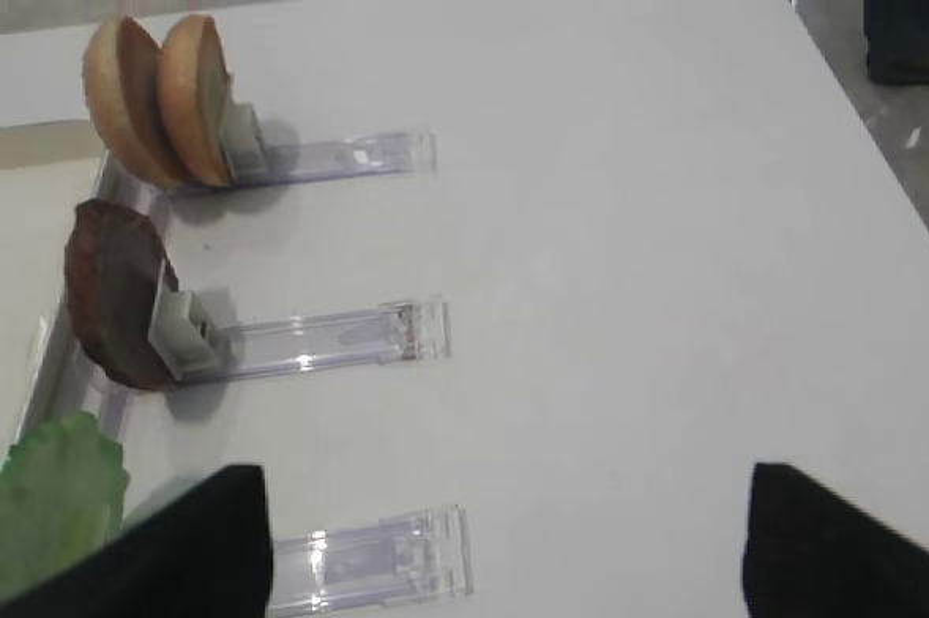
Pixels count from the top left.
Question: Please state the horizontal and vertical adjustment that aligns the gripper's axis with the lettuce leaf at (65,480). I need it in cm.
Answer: The sideways and vertical offset from the gripper's axis to the lettuce leaf at (65,480) is 15.8cm to the left and 7.7cm down.

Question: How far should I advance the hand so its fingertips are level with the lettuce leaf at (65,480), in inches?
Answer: The approach-axis offset between the TCP and the lettuce leaf at (65,480) is 5.5in.

